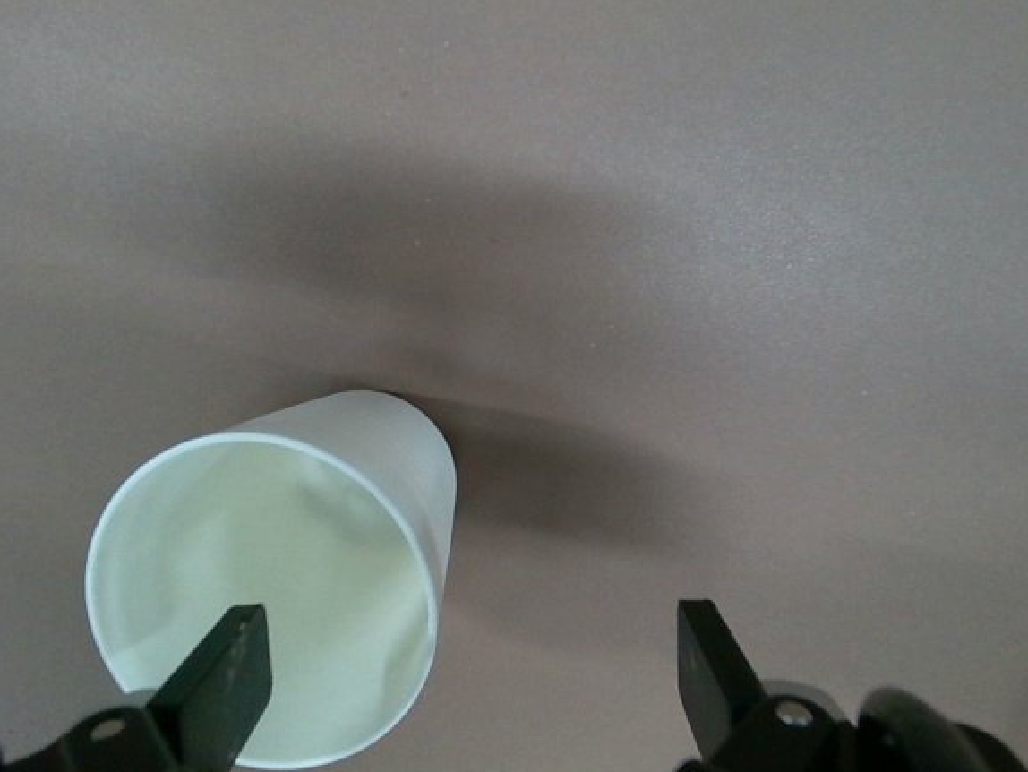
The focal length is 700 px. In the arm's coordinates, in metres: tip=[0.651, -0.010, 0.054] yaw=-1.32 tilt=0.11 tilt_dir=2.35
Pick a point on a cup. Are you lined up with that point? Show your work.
Cup: pixel (308, 513)
Where the gripper would land: (500, 516)
Gap right in the picture ≈ -0.061 m
Gap up in the picture ≈ 0.001 m
Picture right, in the arm's axes = (cos(yaw), sin(yaw)) = (cos(-1.32), sin(-1.32)) = (0.248, -0.969)
Picture up, in the arm's axes = (-sin(yaw), cos(yaw)) = (0.969, 0.248)
Move = gap right * picture right + gap up * picture up = -0.061 * (0.248, -0.969) + 0.001 * (0.969, 0.248) = (-0.014, 0.059) m
Target = tip + move = (0.651, -0.010) + (-0.014, 0.059) = (0.637, 0.049) m
Distance to move = sqrt((-0.014)^2 + 0.059^2) = 0.061 m
Lined up (within 0.02 m)? 0.061 >= 0.02, so no
